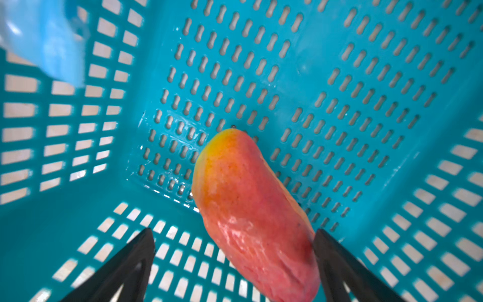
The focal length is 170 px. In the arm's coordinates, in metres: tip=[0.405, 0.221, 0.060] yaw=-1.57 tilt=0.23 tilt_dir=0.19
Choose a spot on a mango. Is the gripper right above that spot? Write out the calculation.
Mango: at (257, 223)
Spot straight below the gripper: (237, 241)
Error right in the picture ≈ 0.011 m
Error up in the picture ≈ 0.013 m
Picture right, in the arm's axes = (cos(yaw), sin(yaw)) = (cos(-1.57), sin(-1.57)) = (0.001, -1.000)
Picture up, in the arm's axes = (-sin(yaw), cos(yaw)) = (1.000, 0.001)
Move = error right × picture right + error up × picture up = 0.011 × (0.001, -1.000) + 0.013 × (1.000, 0.001) = (0.013, -0.011) m
Target = tip + move = (0.405, 0.221) + (0.013, -0.011) = (0.418, 0.210) m
Distance to move = √(0.013² + (-0.011)²) = 0.017 m
Lined up (within 0.02 m)? 0.017 < 0.02, so yes
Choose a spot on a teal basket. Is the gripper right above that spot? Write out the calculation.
Teal basket: at (348, 83)
Spot straight below the gripper: (237, 241)
Error right in the picture ≈ 0.073 m
Error up in the picture ≈ 0.084 m
Picture right, in the arm's axes = (cos(yaw), sin(yaw)) = (cos(-1.57), sin(-1.57)) = (0.001, -1.000)
Picture up, in the arm's axes = (-sin(yaw), cos(yaw)) = (1.000, 0.001)
Move = error right × picture right + error up × picture up = 0.073 × (0.001, -1.000) + 0.084 × (1.000, 0.001) = (0.084, -0.073) m
Target = tip + move = (0.405, 0.221) + (0.084, -0.073) = (0.489, 0.148) m
Distance to move = √(0.084² + (-0.073)²) = 0.111 m
Lined up (within 0.02 m)? 0.111 ≥ 0.02, so no
